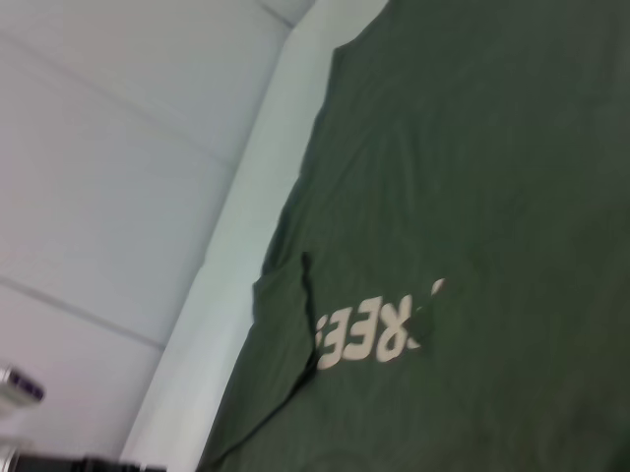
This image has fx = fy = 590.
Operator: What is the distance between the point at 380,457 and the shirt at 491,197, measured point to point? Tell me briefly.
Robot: Around 7.2 in.
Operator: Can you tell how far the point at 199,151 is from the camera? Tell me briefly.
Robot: 44.6 in.
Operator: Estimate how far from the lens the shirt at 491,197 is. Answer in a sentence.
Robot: I'd estimate 15.8 in.
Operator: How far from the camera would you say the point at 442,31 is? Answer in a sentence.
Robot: The depth is 23.8 in.
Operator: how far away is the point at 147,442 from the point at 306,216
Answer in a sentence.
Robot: They're about 15.5 in apart.
